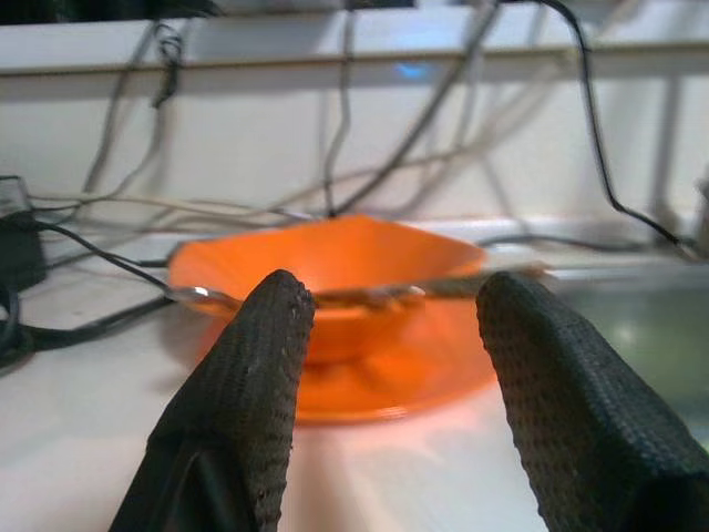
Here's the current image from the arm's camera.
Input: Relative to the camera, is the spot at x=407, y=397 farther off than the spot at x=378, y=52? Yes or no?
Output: No
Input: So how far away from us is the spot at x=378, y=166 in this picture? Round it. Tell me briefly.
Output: Maybe 47 centimeters.
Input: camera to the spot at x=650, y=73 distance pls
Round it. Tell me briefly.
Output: Estimated at 45 centimeters.
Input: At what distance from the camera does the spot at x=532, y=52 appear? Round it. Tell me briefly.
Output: Roughly 42 centimeters.
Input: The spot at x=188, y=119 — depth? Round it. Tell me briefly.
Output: 46 centimeters, roughly.
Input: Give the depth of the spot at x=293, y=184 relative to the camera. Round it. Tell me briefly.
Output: 47 centimeters.
